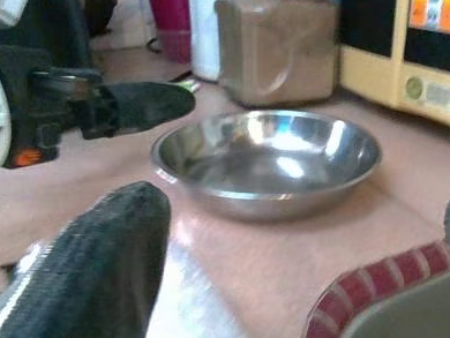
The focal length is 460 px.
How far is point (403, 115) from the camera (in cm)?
47.0
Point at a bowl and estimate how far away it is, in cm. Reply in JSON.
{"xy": [264, 156], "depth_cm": 37.2}
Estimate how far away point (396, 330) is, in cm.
25.8
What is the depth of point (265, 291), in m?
0.236
